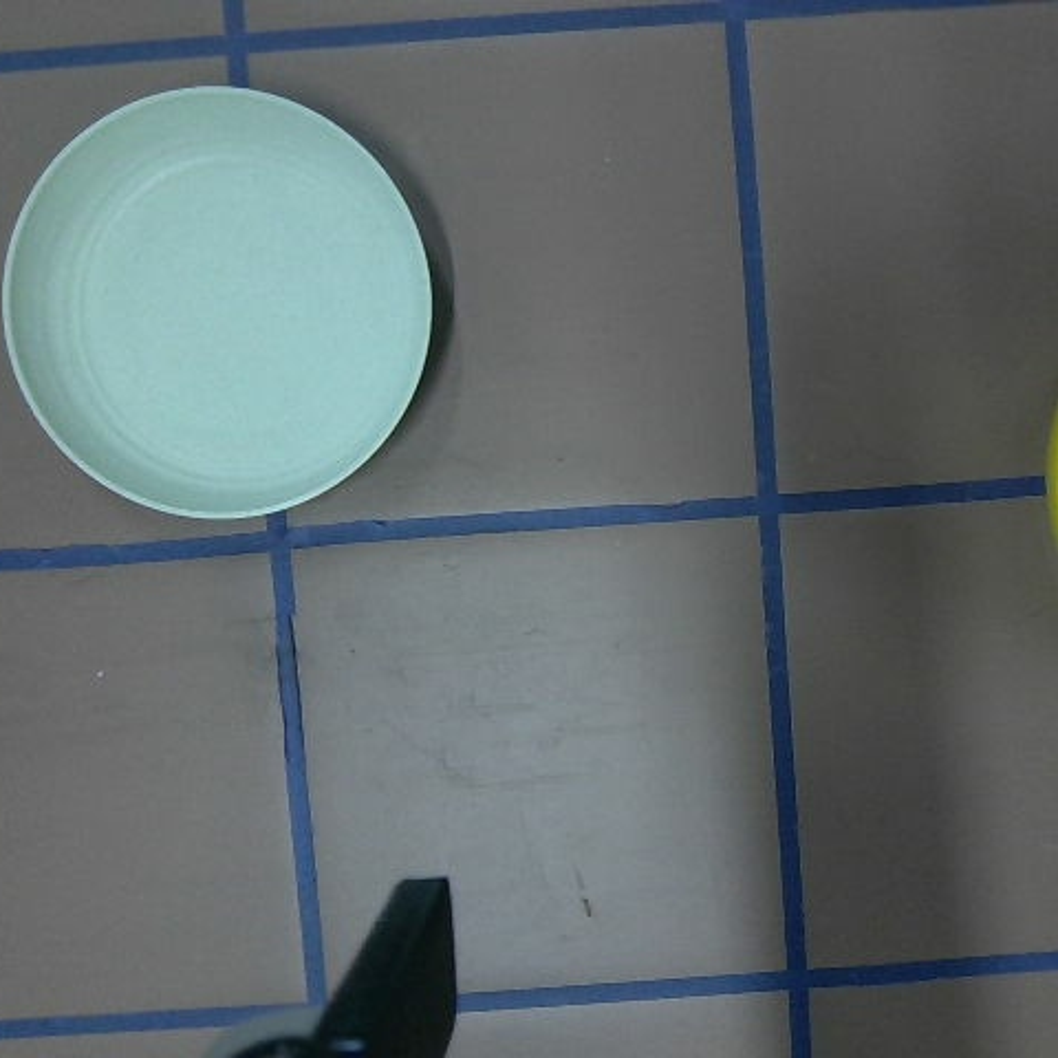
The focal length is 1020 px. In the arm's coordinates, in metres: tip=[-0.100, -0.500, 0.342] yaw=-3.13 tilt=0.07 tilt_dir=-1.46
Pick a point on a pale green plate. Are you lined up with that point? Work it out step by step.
Pale green plate: at (219, 287)
Where the gripper would land: (709, 625)
Offset right in the picture ≈ -0.236 m
Offset up in the picture ≈ 0.167 m
Picture right, in the arm's axes = (cos(yaw), sin(yaw)) = (cos(-3.13), sin(-3.13)) = (-1.000, -0.012)
Picture up, in the arm's axes = (-sin(yaw), cos(yaw)) = (0.012, -1.000)
Move = offset right * picture right + offset up * picture up = -0.236 * (-1.000, -0.012) + 0.167 * (0.012, -1.000) = (0.238, -0.164) m
Goal = tip + move = (-0.100, -0.500) + (0.238, -0.164) = (0.138, -0.664) m
Length of the move = sqrt(0.238^2 + (-0.164)^2) = 0.289 m
Lined up (within 0.02 m)? 0.289 >= 0.02, so no
